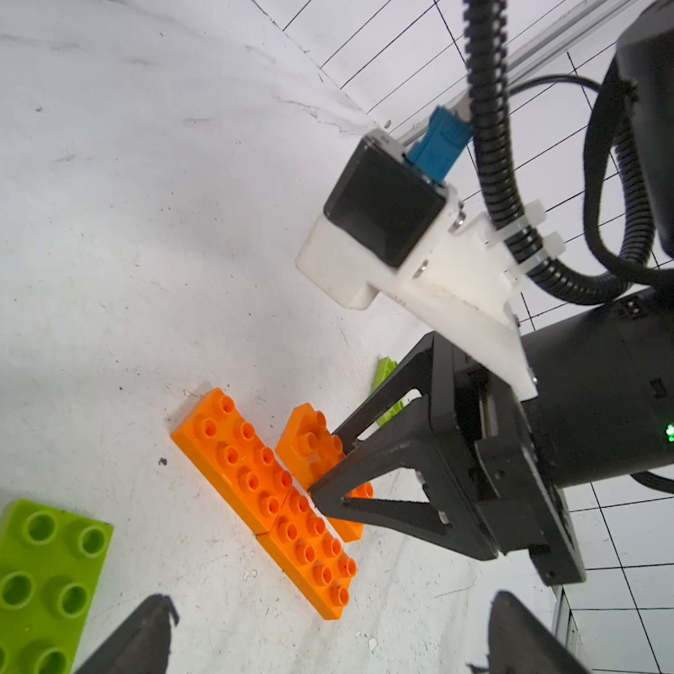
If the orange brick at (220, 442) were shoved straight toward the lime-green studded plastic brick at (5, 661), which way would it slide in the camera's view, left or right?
left
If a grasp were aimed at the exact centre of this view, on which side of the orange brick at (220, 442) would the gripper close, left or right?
right
